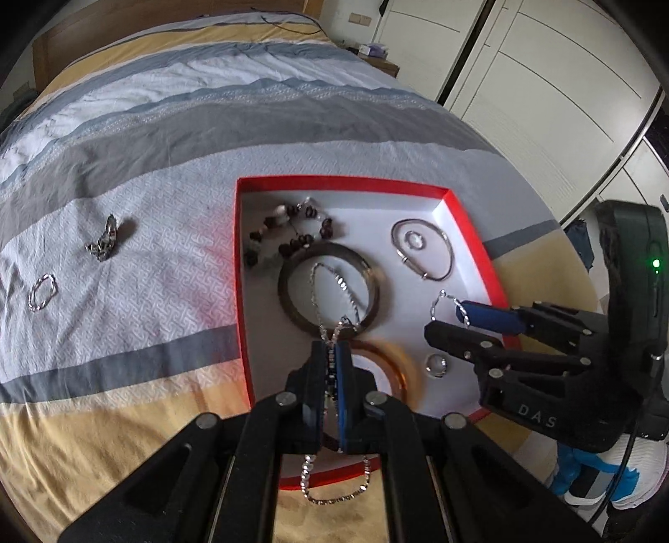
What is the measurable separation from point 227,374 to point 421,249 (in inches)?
7.74

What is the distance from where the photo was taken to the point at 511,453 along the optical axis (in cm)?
14.5

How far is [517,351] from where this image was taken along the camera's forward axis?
0.101m

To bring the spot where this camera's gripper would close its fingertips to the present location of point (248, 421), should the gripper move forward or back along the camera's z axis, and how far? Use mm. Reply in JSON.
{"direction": "back", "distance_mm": 66}

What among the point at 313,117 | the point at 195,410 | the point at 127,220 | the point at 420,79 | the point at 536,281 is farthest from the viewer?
the point at 420,79

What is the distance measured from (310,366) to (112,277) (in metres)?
0.182

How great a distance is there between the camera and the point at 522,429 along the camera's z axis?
159 mm

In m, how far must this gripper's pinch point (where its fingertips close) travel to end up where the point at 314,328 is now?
0.042

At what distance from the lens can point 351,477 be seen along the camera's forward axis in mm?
106

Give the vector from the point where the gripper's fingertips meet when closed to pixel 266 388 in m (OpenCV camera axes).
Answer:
(-0.040, 0.031, 0.015)

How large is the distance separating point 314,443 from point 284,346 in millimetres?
103

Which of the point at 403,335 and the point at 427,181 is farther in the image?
the point at 427,181

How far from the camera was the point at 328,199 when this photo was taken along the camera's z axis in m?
0.217

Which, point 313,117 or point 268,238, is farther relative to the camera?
point 313,117

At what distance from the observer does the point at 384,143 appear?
1.005 feet

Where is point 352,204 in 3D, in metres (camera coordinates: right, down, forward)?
(0.019, -0.071, 0.229)

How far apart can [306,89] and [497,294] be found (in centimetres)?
43.9

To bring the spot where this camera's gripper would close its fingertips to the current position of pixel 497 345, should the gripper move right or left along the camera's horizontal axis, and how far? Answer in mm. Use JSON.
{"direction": "right", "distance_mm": 89}

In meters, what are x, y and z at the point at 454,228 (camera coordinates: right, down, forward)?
(0.126, -0.054, 0.237)

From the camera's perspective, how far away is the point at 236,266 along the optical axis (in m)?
0.145

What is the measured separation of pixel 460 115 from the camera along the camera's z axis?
1035mm

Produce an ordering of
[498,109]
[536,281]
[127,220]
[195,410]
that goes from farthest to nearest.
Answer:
1. [498,109]
2. [536,281]
3. [127,220]
4. [195,410]

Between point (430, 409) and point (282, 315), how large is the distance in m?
0.131

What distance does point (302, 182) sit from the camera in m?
0.195

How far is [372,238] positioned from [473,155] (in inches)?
13.02

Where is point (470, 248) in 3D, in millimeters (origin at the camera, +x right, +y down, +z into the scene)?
(133, -31, 219)
